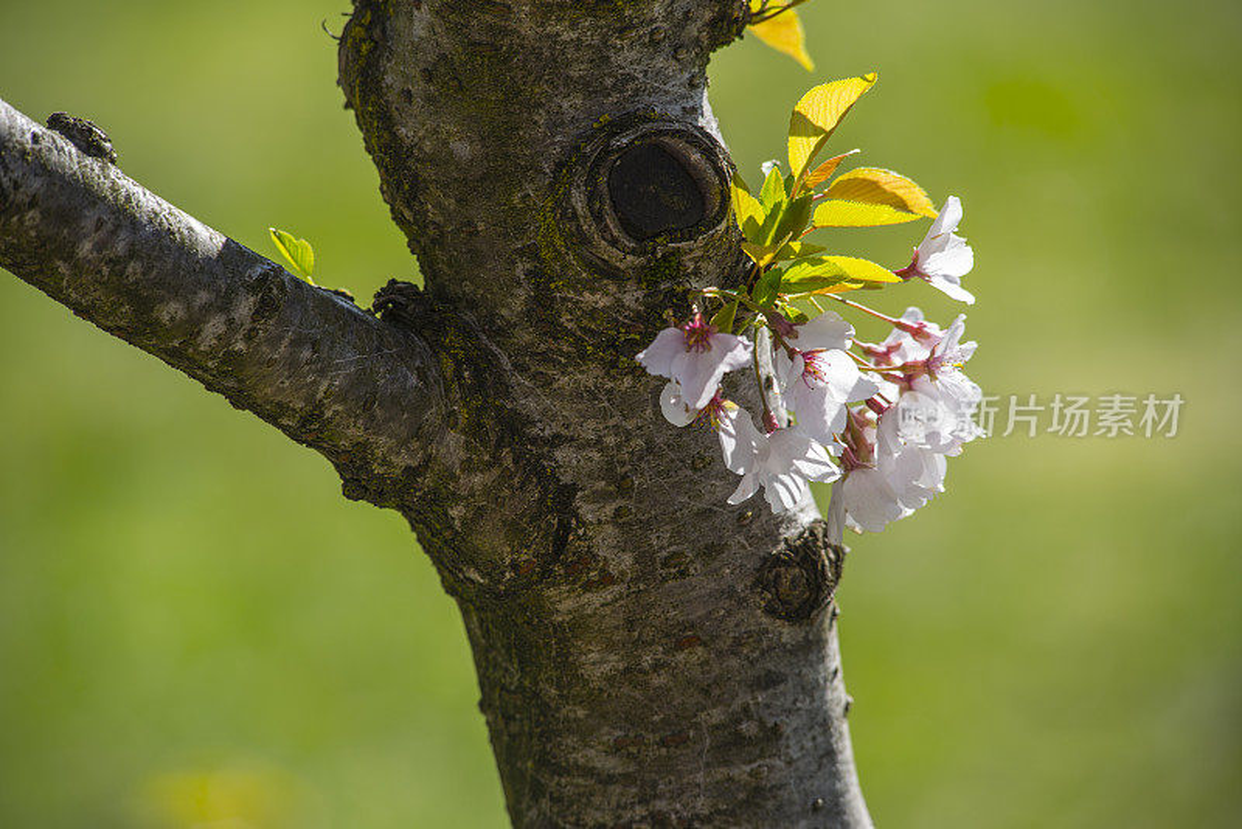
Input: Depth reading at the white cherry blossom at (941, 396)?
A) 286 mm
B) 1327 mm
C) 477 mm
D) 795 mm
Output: C
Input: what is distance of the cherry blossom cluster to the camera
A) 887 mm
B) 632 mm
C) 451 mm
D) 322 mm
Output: C
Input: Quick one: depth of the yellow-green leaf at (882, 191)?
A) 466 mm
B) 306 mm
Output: A
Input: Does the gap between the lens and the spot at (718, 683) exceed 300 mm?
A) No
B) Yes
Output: B
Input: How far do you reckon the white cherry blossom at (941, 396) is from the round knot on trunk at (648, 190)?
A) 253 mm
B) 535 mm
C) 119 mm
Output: C
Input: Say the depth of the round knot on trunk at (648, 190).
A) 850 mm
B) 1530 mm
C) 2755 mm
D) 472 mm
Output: D
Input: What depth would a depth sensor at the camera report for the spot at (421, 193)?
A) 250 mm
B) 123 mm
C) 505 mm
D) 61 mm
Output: C
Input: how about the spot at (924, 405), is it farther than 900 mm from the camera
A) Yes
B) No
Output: B
